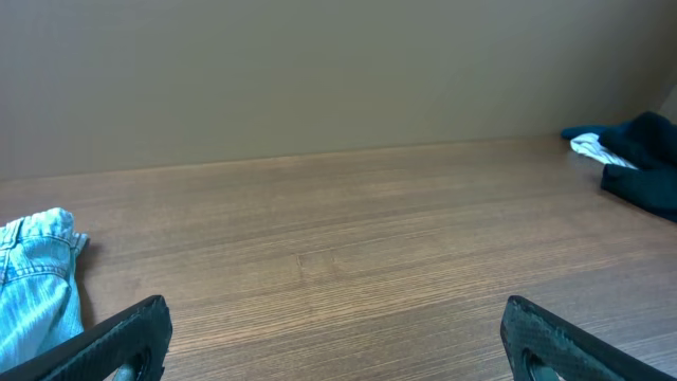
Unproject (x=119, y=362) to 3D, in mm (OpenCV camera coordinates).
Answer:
(-48, 37, 74)

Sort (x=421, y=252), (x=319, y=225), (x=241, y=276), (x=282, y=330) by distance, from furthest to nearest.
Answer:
(x=319, y=225) → (x=421, y=252) → (x=241, y=276) → (x=282, y=330)

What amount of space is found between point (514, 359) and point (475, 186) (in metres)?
0.483

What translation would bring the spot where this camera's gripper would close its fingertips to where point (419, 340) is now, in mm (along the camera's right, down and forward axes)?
(70, 94, 198)

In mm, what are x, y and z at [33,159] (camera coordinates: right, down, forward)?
(-461, -49, 512)

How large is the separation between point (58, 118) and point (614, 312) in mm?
726

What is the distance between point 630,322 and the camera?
0.316m

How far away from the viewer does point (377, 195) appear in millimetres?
510

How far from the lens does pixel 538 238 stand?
42.6cm

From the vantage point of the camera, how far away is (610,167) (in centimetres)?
55.3

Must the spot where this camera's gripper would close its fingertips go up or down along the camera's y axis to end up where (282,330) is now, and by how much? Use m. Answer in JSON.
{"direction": "down", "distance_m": 0.087}

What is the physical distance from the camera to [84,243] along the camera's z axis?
0.388 metres

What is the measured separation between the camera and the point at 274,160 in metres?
0.605

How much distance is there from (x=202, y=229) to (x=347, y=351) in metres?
0.242

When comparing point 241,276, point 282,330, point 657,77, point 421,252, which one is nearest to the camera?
point 282,330

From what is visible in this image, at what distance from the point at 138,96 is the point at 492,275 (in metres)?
0.536

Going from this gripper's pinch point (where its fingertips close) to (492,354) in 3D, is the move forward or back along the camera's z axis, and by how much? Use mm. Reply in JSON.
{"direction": "forward", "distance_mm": 188}

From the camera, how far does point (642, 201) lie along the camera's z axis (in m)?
0.493

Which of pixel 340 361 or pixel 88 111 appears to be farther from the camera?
pixel 88 111

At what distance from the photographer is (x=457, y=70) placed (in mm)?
623

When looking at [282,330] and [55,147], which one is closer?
[282,330]

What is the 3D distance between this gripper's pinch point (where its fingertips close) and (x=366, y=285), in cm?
26.2

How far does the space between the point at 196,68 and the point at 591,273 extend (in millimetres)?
576

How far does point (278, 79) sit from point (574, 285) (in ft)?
1.577

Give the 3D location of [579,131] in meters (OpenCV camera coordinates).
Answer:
(0.505, -0.126, 0.715)

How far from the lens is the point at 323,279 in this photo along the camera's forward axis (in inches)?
13.96

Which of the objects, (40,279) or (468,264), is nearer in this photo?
(40,279)
